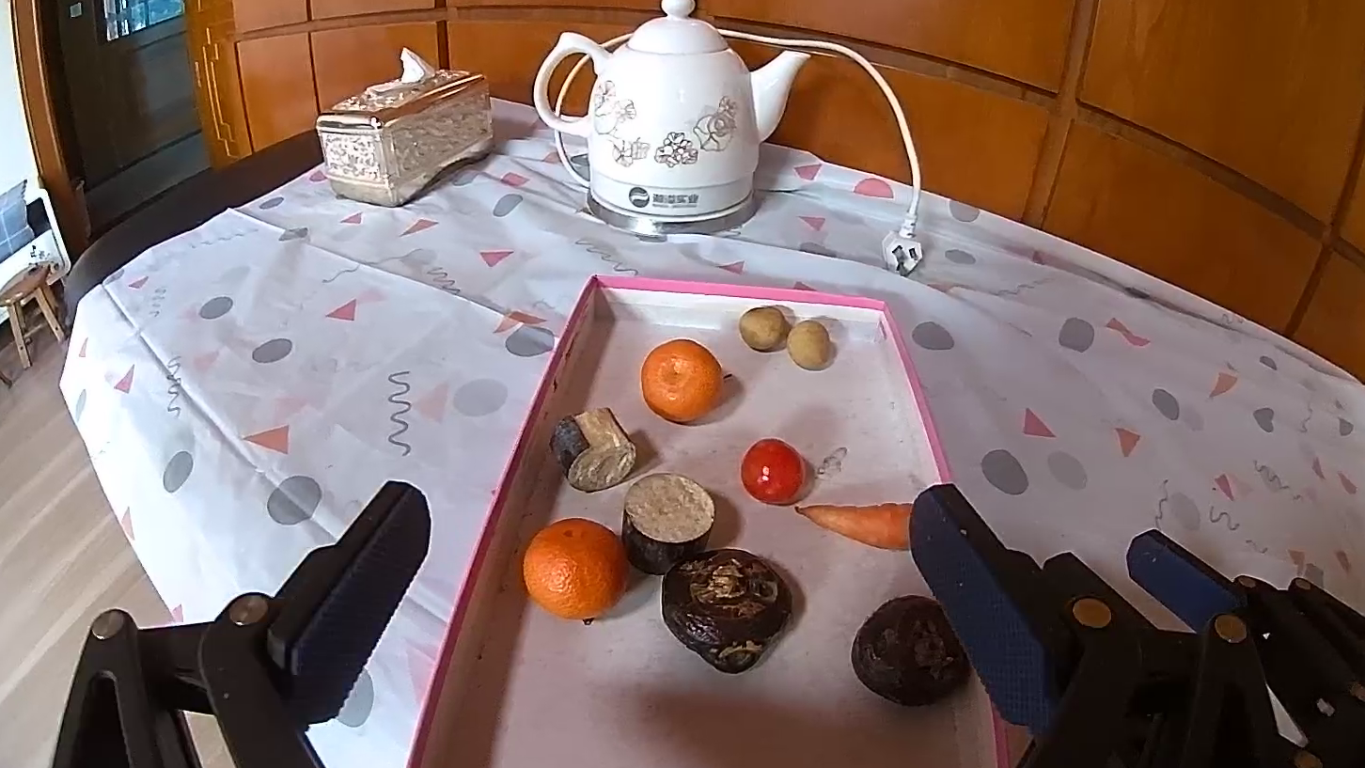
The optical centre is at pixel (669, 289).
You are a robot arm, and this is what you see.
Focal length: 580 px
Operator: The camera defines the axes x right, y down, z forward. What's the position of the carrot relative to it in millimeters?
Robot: (83, 88, 223)
